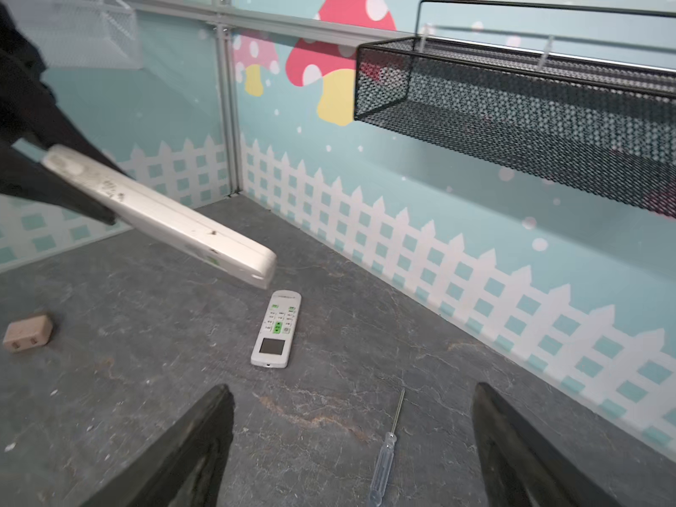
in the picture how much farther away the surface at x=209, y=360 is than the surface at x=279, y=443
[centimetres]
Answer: 7.8
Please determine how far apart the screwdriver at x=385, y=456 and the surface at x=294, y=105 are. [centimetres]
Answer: 67.1
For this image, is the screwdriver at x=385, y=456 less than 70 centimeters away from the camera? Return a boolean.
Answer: true
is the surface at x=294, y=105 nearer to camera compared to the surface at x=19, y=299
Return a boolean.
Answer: false
